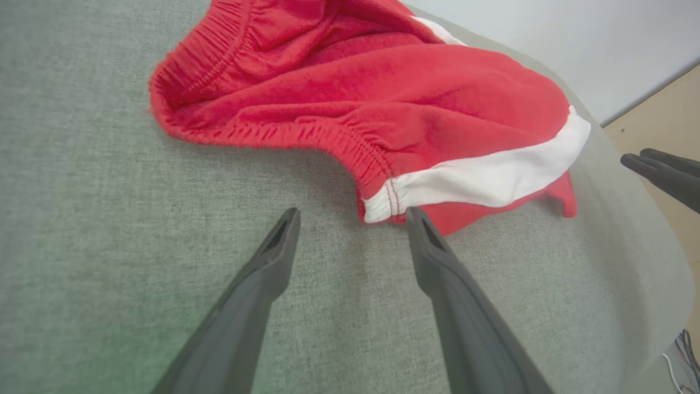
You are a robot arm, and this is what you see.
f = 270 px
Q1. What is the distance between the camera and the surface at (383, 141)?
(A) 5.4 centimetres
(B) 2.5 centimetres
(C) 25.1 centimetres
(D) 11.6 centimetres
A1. D

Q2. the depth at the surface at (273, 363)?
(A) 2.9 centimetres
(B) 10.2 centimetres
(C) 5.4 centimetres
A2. B

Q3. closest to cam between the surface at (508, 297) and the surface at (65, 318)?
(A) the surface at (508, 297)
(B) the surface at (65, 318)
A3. B

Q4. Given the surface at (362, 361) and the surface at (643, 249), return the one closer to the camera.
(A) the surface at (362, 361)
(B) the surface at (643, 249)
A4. A

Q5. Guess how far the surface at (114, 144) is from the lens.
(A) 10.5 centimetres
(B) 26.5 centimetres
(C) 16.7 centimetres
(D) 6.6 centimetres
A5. A

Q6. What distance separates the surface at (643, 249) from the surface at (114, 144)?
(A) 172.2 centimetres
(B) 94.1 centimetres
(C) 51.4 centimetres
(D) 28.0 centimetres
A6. C

